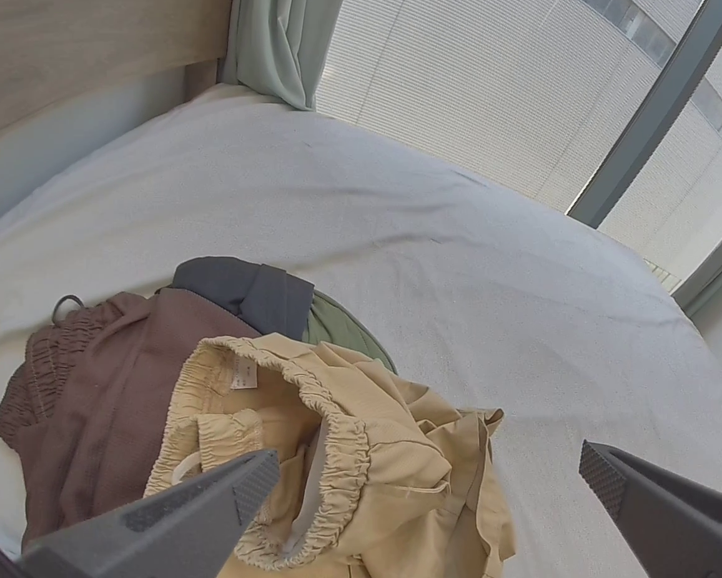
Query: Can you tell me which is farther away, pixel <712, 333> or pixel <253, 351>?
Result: pixel <712, 333>
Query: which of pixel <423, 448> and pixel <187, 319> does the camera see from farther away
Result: pixel <187, 319>
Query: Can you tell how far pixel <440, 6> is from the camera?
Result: about 33.5 in
